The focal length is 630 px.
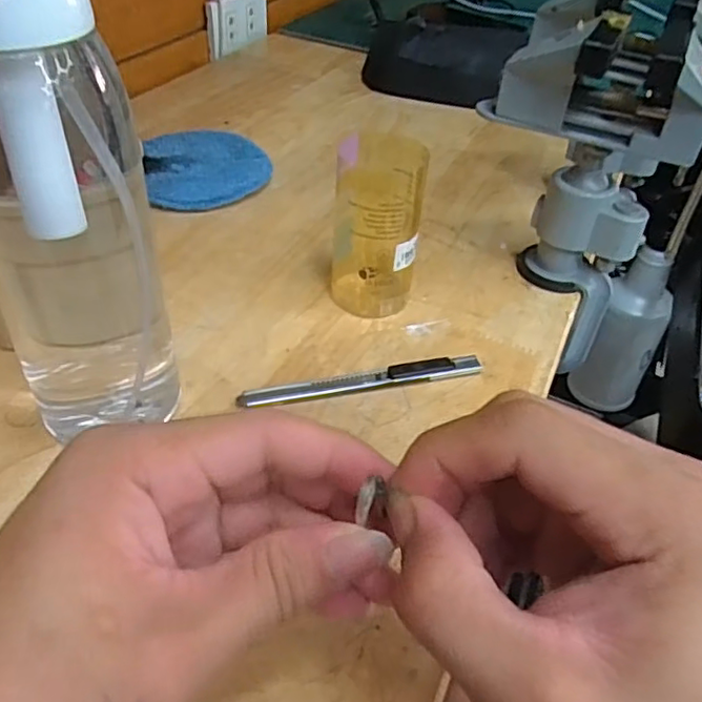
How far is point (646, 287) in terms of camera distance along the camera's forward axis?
717 millimetres

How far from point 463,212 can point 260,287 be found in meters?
0.19

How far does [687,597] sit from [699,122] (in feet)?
0.93

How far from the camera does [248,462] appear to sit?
17.8 centimetres

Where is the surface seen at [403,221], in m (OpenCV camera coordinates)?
(0.029, -0.073, 0.353)

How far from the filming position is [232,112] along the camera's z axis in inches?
23.55

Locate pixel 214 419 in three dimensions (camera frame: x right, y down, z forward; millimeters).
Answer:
(-39, 20, 179)

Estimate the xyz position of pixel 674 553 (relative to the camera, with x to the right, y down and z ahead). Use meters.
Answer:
(0.072, 0.045, 0.140)

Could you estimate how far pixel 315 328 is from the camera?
1.239 ft

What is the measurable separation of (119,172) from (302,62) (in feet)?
1.76

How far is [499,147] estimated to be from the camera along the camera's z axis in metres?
0.58

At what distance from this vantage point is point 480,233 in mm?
473

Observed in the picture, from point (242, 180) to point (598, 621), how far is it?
40.6cm

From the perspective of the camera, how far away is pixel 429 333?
14.99 inches

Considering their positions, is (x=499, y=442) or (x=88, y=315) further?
(x=88, y=315)

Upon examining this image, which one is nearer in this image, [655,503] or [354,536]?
[655,503]

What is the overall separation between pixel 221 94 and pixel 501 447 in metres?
0.57

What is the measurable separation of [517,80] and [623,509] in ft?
0.95

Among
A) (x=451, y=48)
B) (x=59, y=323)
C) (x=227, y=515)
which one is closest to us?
(x=227, y=515)

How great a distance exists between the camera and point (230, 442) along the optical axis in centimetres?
17.5

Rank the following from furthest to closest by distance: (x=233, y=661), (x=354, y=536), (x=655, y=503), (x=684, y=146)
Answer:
(x=684, y=146), (x=233, y=661), (x=354, y=536), (x=655, y=503)

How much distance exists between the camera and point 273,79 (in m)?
0.67

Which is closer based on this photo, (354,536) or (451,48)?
(354,536)
